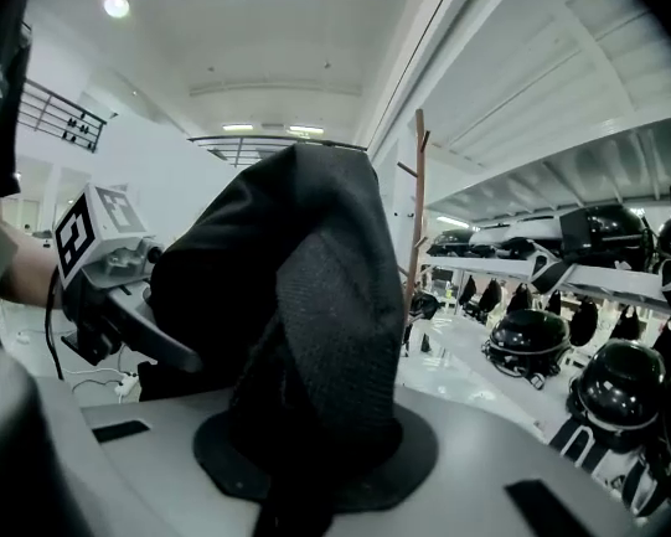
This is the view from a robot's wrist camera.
How far into the scene is the pole @ (419, 213), counting from the camera (metres)? A rough figure will do. 0.7 m
hey which is further back, the spot at pixel (393, 117) or the spot at pixel (195, 154) the spot at pixel (195, 154)
What distance separates the spot at pixel (185, 158) from the camera (metres)? A rough figure will do. 2.0 m
How far does the camera sit from the spot at pixel (462, 377) (metres)? A rough figure will do. 1.2 m
Is the spot at pixel (254, 144) or the spot at pixel (171, 217) the nearer one? the spot at pixel (171, 217)
